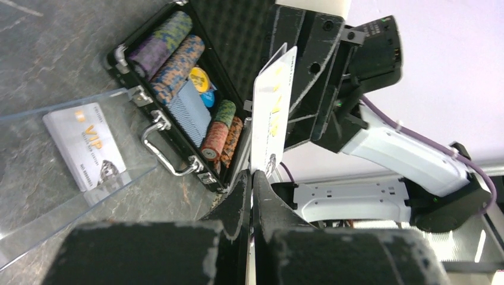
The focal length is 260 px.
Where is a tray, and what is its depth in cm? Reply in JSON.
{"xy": [44, 202], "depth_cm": 24.3}
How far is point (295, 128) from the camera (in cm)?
22.3
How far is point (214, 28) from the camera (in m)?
0.504
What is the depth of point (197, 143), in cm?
44.0
